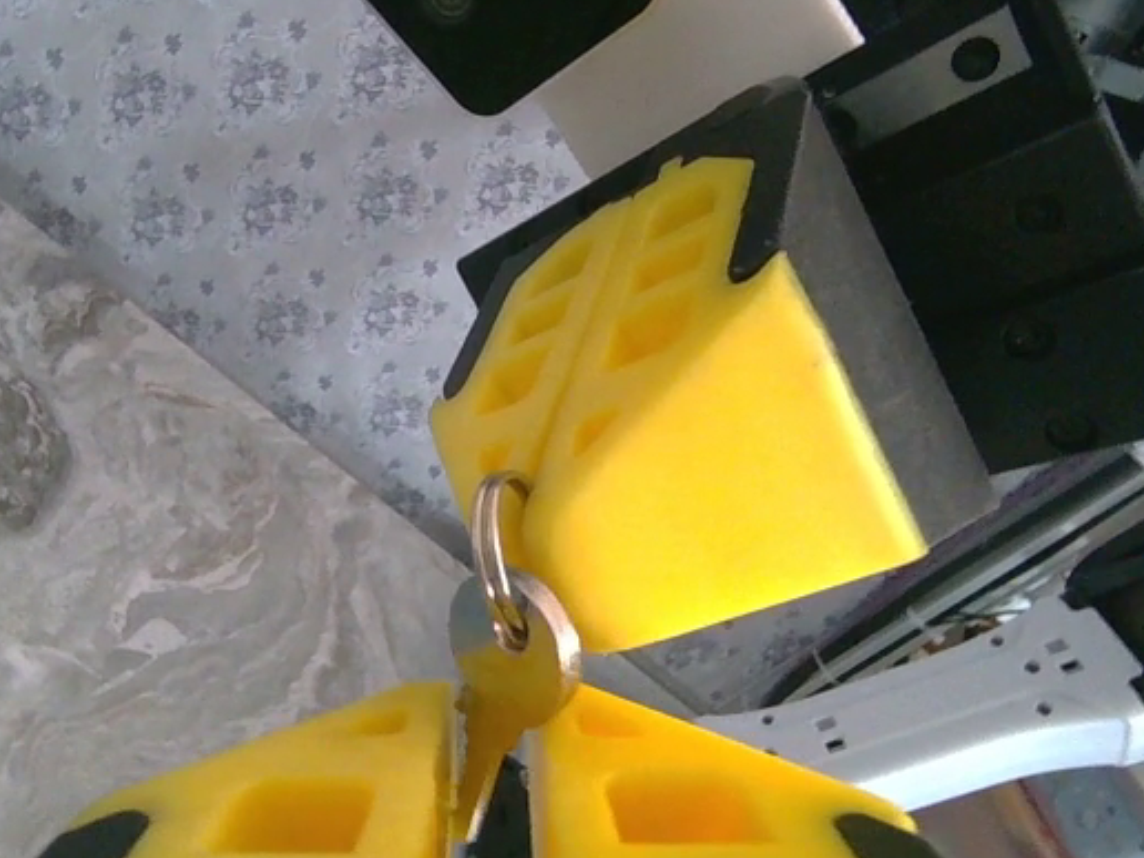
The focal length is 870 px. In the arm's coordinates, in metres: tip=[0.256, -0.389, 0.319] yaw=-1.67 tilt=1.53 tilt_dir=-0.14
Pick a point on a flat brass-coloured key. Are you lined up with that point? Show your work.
Flat brass-coloured key: pixel (502, 706)
Spot straight below the gripper: (490, 727)
Error right in the image ≈ -0.005 m
Error up in the image ≈ -0.006 m (measured in the arm's xy plane; from this camera angle, the point appears above the landing spot)
Image right, in the arm's axes = (cos(yaw), sin(yaw)) = (cos(-1.67), sin(-1.67)) = (-0.099, -0.995)
Image up, in the arm's axes = (-sin(yaw), cos(yaw)) = (0.995, -0.099)
Move = error right × image right + error up × image up = -0.005 × (-0.099, -0.995) + (-0.006) × (0.995, -0.099) = (-0.005, 0.006) m
Goal = tip + move = (0.256, -0.389) + (-0.005, 0.006) = (0.251, -0.383) m
Distance to move = √((-0.005)² + 0.006²) = 0.008 m
Lined up (within 0.02 m)? 0.008 < 0.02, so yes
